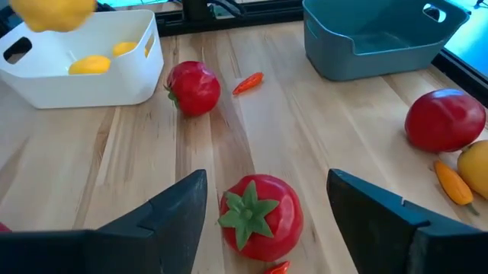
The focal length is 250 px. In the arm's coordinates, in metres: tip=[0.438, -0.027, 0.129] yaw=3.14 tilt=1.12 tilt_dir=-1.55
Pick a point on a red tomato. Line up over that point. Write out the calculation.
Red tomato: at (259, 215)
Going straight down, the gripper lands at: (268, 250)
Offset right in the image ~ -0.005 m
Offset up in the image ~ 0.020 m
Image right, in the arm's axes = (cos(yaw), sin(yaw)) = (cos(3.14), sin(3.14)) = (-1.000, 0.002)
Image up, in the arm's axes = (-sin(yaw), cos(yaw)) = (-0.002, -1.000)
Move = offset right * image right + offset up * image up = -0.005 * (-1.000, 0.002) + 0.020 * (-0.002, -1.000) = (0.005, -0.020) m
Target = tip + move = (0.438, -0.027) + (0.005, -0.020) = (0.443, -0.047) m
Distance to move = sqrt(0.005**2 + (-0.020)**2) = 0.021 m
Lined up to begin with (within 0.02 m)? 0.021 >= 0.02, so no
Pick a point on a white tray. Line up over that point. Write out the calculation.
White tray: at (84, 84)
Going straight down, the gripper lands at: (268, 250)
Offset right in the image ~ -0.225 m
Offset up in the image ~ 0.205 m
Image right, in the arm's axes = (cos(yaw), sin(yaw)) = (cos(3.14), sin(3.14)) = (-1.000, 0.002)
Image up, in the arm's axes = (-sin(yaw), cos(yaw)) = (-0.002, -1.000)
Move = offset right * image right + offset up * image up = -0.225 * (-1.000, 0.002) + 0.205 * (-0.002, -1.000) = (0.225, -0.205) m
Target = tip + move = (0.438, -0.027) + (0.225, -0.205) = (0.663, -0.232) m
Distance to move = sqrt(0.225**2 + (-0.205)**2) = 0.304 m
Lined up to begin with (within 0.02 m)? 0.304 >= 0.02, so no
